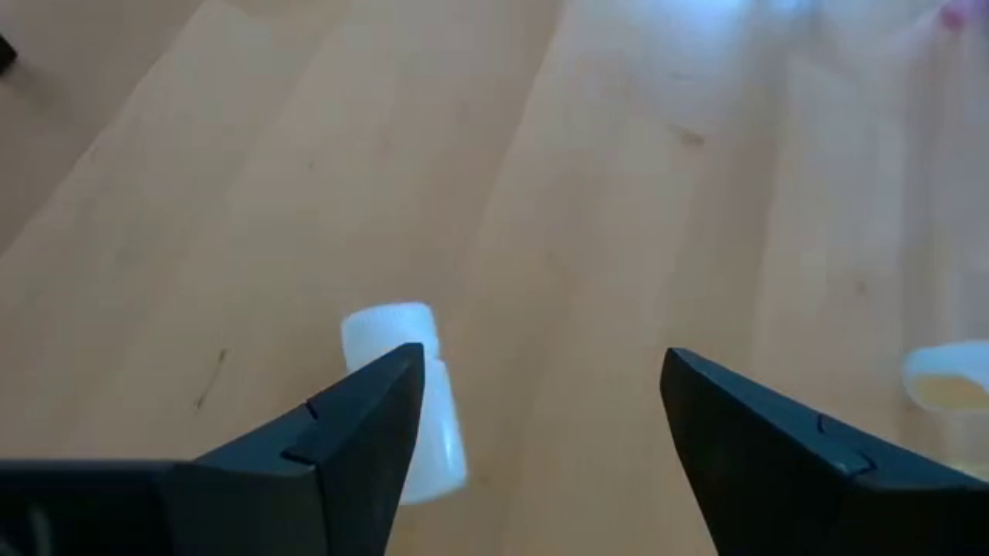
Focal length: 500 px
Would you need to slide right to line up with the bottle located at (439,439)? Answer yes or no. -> No.
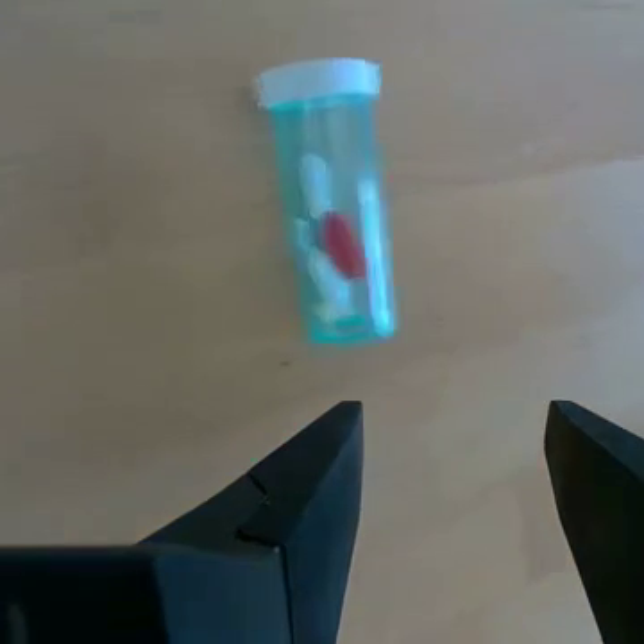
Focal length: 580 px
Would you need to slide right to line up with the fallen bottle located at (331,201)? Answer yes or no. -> No.
